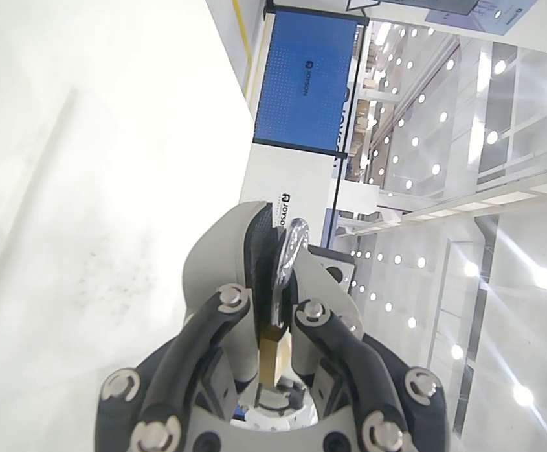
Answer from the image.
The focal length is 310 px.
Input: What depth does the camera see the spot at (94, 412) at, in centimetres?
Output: 29.8
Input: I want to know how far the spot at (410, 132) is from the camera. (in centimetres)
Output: 652.0
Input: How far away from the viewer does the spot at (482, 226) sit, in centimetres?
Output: 539.3
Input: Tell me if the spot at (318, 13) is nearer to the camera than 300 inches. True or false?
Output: True
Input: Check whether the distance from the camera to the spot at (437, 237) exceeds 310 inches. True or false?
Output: False
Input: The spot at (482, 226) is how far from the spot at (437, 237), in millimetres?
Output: 765
